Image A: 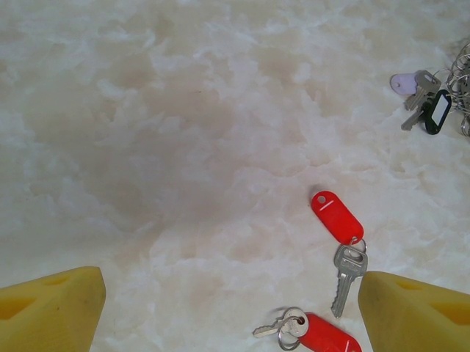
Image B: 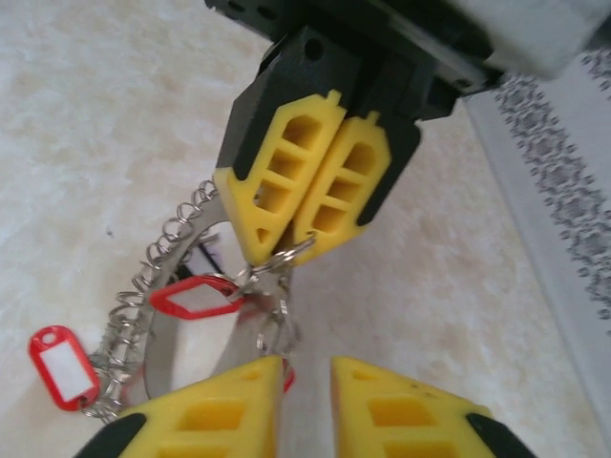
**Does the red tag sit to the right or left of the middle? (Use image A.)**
right

